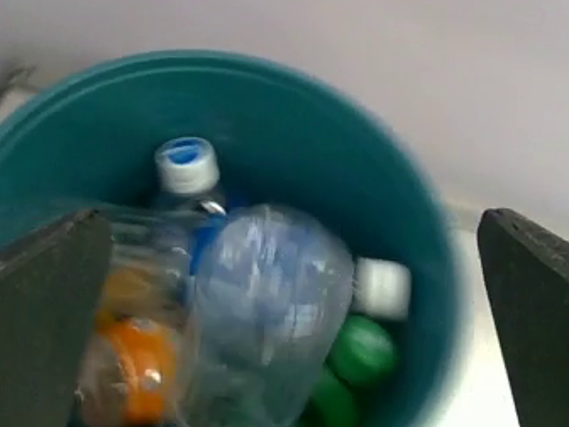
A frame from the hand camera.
Which would be the incorrect pick if the instruction was 'take the one on the left in this view', the green bottle located at (346, 368) or the blue-capped bottle located at (185, 170)?
the green bottle
To put the small orange bottle located at (126, 368) at the image centre by turning the camera, should the camera turn left or right?
left
If I tell you to grab whichever is farther left in the image, which do you take, the blue-capped bottle located at (185, 170) or the green bottle located at (346, 368)?
the blue-capped bottle
Which half of the frame is the worse place to drop a tool that must not touch the small orange bottle located at (126, 368), left or right?
left
